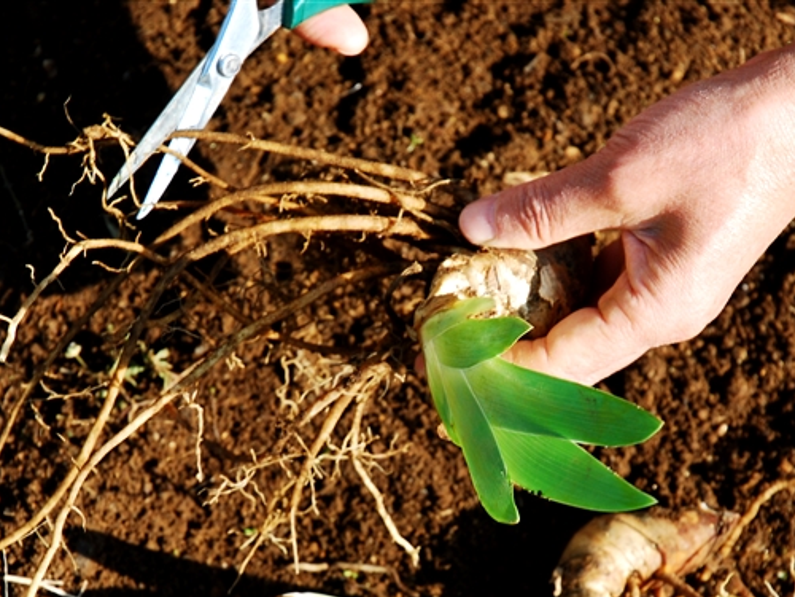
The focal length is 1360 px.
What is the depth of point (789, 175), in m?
0.471
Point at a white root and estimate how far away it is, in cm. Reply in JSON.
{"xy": [612, 572], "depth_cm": 54.3}
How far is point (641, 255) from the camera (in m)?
0.484
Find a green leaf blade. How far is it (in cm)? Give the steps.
Location: (558, 406)
Edge pixels: (471, 384), (655, 432)
Span in pixels = √((655 − 471)² + (432 − 384)²) = 190 px
Physical span ≈ 6.2 cm
Distance = focal length × physical span ÷ span in pixels = 1360 × 6.2 ÷ 190 = 44.4 cm
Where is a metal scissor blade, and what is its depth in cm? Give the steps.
Location: (159, 131)
Edge pixels: (107, 196), (202, 62)
Span in pixels = √((202 − 107)² + (196 − 62)²) = 164 px
Physical span ≈ 6.0 cm
Distance = focal length × physical span ÷ span in pixels = 1360 × 6.0 ÷ 164 = 49.8 cm
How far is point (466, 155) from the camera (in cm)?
60.2
